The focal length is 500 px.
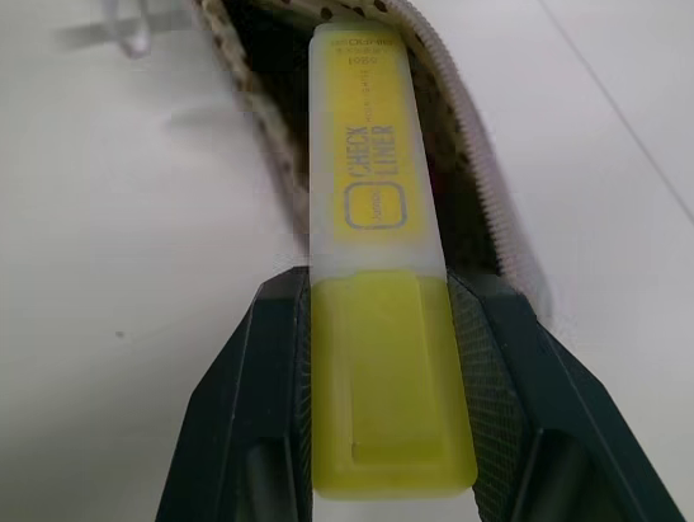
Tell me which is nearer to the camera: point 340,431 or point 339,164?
point 340,431

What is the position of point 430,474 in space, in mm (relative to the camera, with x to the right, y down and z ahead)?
(12, 31, 73)

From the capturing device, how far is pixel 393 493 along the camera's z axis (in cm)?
7.3

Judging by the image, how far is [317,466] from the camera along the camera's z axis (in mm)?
74

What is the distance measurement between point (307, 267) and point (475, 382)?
3.9cm

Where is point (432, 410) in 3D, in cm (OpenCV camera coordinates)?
(1.3, 2.3, 7.6)

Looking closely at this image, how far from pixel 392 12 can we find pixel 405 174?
0.05 metres

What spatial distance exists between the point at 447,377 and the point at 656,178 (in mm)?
293

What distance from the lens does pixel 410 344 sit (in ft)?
0.27

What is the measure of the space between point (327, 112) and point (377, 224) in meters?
0.03

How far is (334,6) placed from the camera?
0.13m

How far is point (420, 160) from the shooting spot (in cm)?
10.8

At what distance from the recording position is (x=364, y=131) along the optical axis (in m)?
0.11

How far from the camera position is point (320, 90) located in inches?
4.68

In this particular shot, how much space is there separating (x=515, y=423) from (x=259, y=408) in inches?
1.23

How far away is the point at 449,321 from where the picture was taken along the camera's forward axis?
8.6cm

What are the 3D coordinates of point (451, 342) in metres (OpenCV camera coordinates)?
(0.017, 0.013, 0.084)

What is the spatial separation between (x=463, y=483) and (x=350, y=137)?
0.237ft

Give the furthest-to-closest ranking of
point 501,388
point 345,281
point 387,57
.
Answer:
point 387,57 → point 345,281 → point 501,388

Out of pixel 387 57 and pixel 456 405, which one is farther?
pixel 387 57

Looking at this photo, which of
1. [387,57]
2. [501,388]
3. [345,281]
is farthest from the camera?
[387,57]

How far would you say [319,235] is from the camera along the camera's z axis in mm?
97
